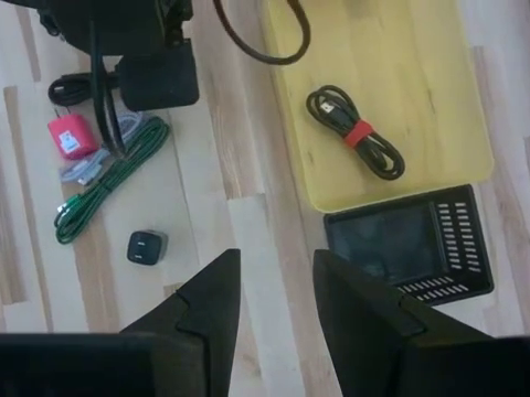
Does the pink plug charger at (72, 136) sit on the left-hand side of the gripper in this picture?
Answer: yes
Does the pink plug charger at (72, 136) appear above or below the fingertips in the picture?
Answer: In the picture, the pink plug charger at (72, 136) is above the fingertips.
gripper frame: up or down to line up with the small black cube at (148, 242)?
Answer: You'd move down.
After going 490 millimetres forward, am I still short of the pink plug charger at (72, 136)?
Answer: no
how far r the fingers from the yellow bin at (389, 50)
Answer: My estimate: 39.3 centimetres.
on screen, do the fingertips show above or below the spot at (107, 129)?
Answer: The fingertips appear below the spot at (107, 129) in the picture.
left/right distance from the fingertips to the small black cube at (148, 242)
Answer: That's 10.6 centimetres left.
